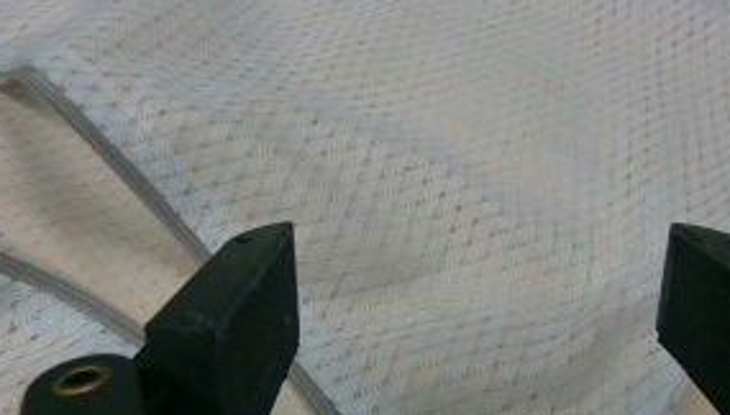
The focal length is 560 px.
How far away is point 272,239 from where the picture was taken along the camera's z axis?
9.2 centimetres

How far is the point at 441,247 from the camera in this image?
0.164 m

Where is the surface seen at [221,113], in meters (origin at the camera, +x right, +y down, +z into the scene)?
(-0.040, -0.026, 0.164)

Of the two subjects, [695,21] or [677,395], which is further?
[695,21]

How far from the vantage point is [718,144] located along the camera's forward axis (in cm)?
18.4

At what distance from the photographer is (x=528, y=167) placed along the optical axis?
0.606 feet

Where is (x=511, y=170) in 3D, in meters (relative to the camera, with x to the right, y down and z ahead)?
(0.050, -0.013, 0.185)

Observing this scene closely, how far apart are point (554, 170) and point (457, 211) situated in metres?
0.042

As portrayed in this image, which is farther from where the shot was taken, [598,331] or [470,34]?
[470,34]

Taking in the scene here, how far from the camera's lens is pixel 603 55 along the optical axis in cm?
21.7

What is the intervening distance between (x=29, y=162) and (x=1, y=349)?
67 mm

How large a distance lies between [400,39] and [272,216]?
0.105 metres

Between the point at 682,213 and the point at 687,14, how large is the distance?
10.1cm

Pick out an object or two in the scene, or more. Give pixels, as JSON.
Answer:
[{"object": "zipper band", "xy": [170, 213]}, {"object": "mesh", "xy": [503, 147]}]

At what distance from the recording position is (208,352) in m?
0.067

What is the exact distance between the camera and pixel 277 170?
162mm

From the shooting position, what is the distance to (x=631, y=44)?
21.9 cm

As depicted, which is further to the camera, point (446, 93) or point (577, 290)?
point (446, 93)
